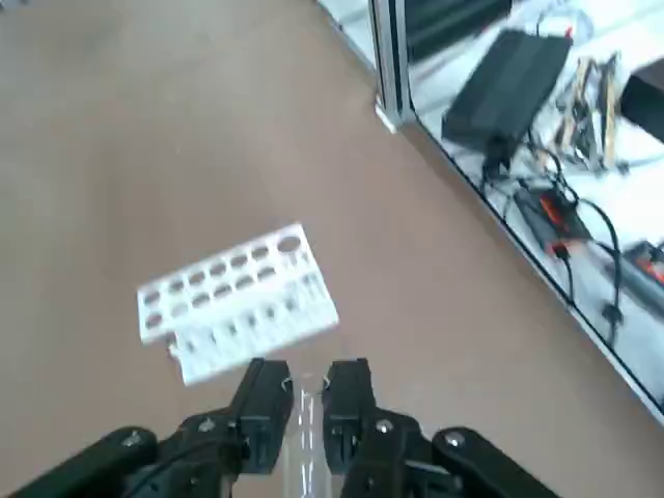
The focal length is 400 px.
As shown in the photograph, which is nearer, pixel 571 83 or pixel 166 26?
pixel 571 83

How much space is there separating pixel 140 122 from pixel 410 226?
0.639 metres

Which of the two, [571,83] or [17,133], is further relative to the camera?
[17,133]

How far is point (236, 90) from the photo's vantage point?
33.39 inches

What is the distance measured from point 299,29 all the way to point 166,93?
33.8 centimetres

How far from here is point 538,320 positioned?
48.1 cm

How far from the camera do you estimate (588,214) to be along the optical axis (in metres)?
0.535

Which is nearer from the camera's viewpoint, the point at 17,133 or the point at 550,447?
the point at 550,447

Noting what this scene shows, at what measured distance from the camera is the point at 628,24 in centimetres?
71.2

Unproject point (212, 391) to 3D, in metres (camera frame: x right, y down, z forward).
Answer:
(-0.158, 0.177, 0.512)

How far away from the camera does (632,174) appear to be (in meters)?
0.554

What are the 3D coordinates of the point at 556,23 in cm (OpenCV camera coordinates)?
(41.9, -43.6, 75.3)

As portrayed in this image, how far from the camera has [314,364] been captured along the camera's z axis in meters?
0.505

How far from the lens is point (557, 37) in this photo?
0.669 meters

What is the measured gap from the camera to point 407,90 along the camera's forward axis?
2.227 ft

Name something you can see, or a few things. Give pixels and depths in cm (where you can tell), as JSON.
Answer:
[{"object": "white holed rack", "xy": [238, 302], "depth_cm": 46.6}, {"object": "tube", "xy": [303, 420]}]

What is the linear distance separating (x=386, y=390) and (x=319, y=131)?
0.472m

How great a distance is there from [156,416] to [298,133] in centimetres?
51.3
